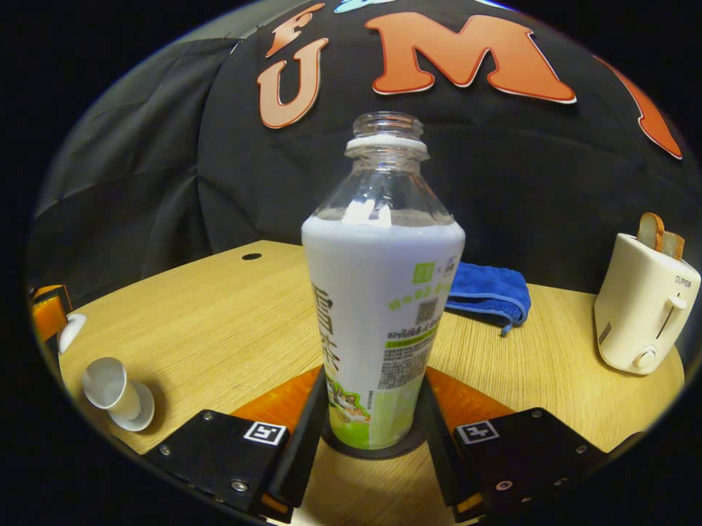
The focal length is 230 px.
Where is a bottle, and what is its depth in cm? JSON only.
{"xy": [379, 292], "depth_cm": 6.5}
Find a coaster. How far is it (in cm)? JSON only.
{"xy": [338, 443], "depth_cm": 11.4}
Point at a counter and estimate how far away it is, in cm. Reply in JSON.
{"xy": [207, 329], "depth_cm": 25.5}
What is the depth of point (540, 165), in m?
0.240
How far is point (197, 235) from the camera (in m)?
0.704
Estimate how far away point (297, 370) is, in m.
0.204
